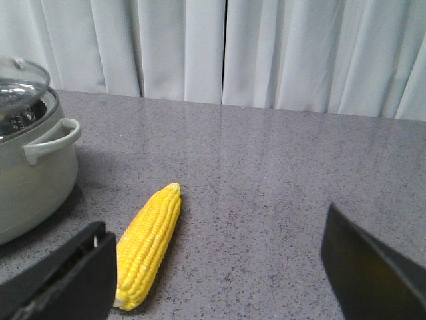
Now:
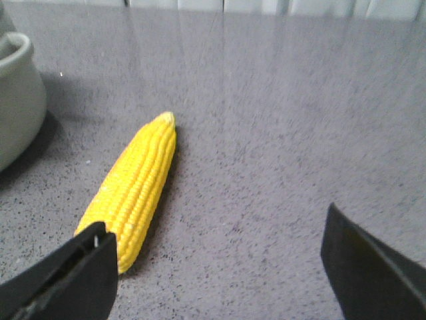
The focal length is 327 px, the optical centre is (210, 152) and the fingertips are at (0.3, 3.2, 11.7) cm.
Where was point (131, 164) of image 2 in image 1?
[147, 220]
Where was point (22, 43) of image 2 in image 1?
[75, 126]
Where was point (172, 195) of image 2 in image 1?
[176, 250]
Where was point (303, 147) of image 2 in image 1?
[284, 216]
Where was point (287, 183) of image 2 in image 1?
[269, 244]
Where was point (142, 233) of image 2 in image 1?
[152, 274]
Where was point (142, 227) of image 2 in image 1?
[153, 269]
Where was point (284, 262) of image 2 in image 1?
[265, 306]
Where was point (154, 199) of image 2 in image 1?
[163, 249]
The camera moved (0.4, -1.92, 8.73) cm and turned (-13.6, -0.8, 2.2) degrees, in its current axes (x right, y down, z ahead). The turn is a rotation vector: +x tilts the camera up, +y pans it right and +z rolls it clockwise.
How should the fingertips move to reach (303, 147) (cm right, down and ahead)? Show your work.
Same point in image 1: (284, 216)
Lens distortion: small
Corrected for the turn = (284, 216) rotated by (13.6, 0.8, -2.2) degrees = (288, 135)
Parallax in x = 288 - 303 = -15 px
Pixels from centre = 288 - 210 = 78 px
Depth = (focal length * move right - pixels from centre * move ahead) / parallax = (327 * 0.4 - 78 * 8.73) / (-15) = (130.8 - 680.94) / (-15) = -550.14 / (-15) = 36.7 cm
Right of the camera = (x - centre x) * depth / focal length = (303 - 210) * 36.7 / 327 = 10.4 cm
Down from the camera = (y - centre y) * depth / focal length = (147 - 152) * 36.7 / 327 = -0.6 cm
Offset = (right, down, depth) - fingertips = (10.4, -0.6, 36.7) - (0.3, 3.2, 11.7) = (10.1, -3.8, 25.0) cm
Is that point where the fingertips would close? no
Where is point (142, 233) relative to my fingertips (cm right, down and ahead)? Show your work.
Same point in image 1: (152, 274)
Lens distortion: small
Corrected for the turn = (152, 274) rotated by (13.6, 0.8, -2.2) degrees = (163, 193)
Parallax in y = 193 - 233 = -40 px
Pixels from centre = 193 - 152 = 41 px
Depth = (focal length * move down - pixels from centre * move ahead) / parallax = (327 * (-1.92) - 41 * 8.73) / (-40) = (-627.84 - 357.93) / (-40) = -985.77 / (-40) = 24.6 cm
Right of the camera = (x - centre x) * depth / focal length = (142 - 210) * 24.6 / 327 = -5.1 cm
Down from the camera = (y - centre y) * depth / focal length = (233 - 152) * 24.6 / 327 = 6.1 cm
Offset = (right, down, depth) - fingertips = (-5.1, 6.1, 24.6) - (0.3, 3.2, 11.7) = (-5.4, 2.9, 12.9) cm
Is that point where the fingertips would close? no
